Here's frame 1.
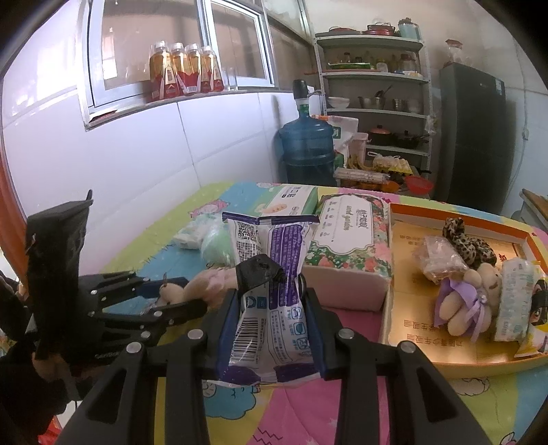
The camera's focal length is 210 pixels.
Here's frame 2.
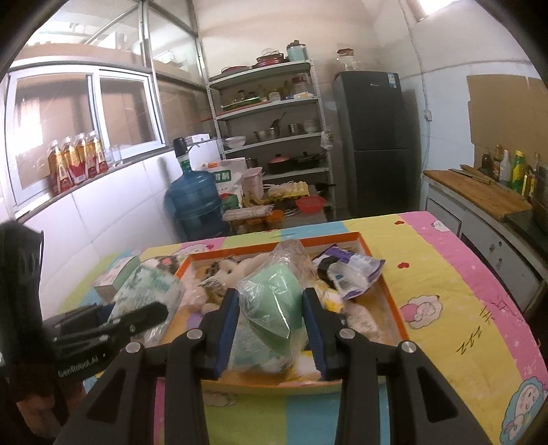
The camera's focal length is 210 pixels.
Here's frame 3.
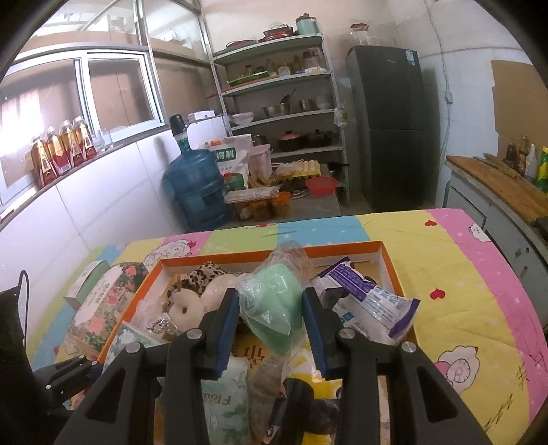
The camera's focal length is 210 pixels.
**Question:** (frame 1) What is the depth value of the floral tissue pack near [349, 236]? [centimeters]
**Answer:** Measured from the camera, the floral tissue pack near [349, 236] is 17.8 cm away.

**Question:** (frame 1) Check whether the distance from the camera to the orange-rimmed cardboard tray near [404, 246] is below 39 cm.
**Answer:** yes

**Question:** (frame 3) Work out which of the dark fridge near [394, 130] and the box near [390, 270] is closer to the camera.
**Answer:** Measured from the camera, the closer of the dark fridge near [394, 130] and the box near [390, 270] is the box.

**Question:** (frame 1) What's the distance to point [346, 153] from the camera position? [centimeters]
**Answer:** The camera depth at point [346, 153] is 118.8 cm.

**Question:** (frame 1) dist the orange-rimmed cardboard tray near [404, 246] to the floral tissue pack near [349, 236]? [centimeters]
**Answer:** The Euclidean distance from the orange-rimmed cardboard tray near [404, 246] to the floral tissue pack near [349, 236] measures 11.3 cm.

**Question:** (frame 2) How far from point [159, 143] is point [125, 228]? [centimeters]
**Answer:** The distance from point [125, 228] to point [159, 143] is 68.8 cm.

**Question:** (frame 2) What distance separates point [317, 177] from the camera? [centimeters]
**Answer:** Point [317, 177] is at a depth of 200.7 cm.

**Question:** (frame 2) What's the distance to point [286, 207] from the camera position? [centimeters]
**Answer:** Measured from the camera, point [286, 207] is 131.7 cm away.

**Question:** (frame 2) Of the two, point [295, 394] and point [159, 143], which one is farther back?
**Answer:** Of point [295, 394] and point [159, 143], the one farther from the camera is point [159, 143].

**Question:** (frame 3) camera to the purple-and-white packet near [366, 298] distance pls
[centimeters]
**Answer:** From where the picture was taken, the purple-and-white packet near [366, 298] is about 14.6 cm away.

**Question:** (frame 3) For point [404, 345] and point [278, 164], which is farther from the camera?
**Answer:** Of point [404, 345] and point [278, 164], the more remote from the camera is point [278, 164].

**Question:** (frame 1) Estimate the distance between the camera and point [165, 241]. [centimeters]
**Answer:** From the look of it, point [165, 241] is 34.1 cm from the camera.

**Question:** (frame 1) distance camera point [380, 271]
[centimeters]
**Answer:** In camera coordinates, point [380, 271] has a depth of 14.5 cm.

